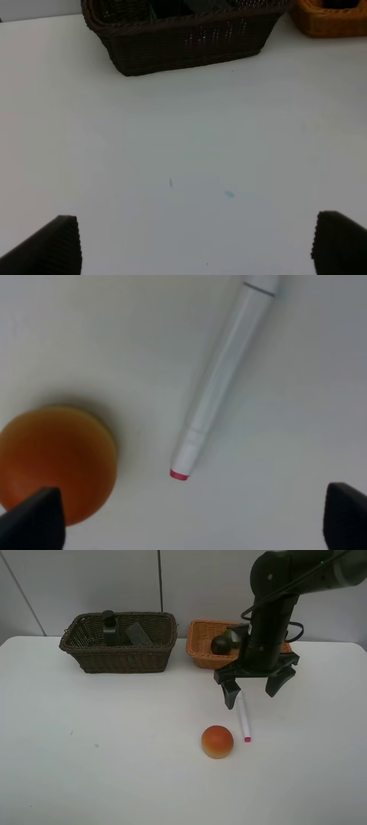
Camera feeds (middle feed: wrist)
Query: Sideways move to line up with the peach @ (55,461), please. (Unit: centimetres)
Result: Maybe 6.8 centimetres to the left.
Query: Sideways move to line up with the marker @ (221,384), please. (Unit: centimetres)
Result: Maybe 1.9 centimetres to the right.
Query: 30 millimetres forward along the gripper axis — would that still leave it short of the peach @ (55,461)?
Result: yes
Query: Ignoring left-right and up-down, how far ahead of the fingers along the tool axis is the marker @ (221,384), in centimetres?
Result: Approx. 9.8 centimetres.
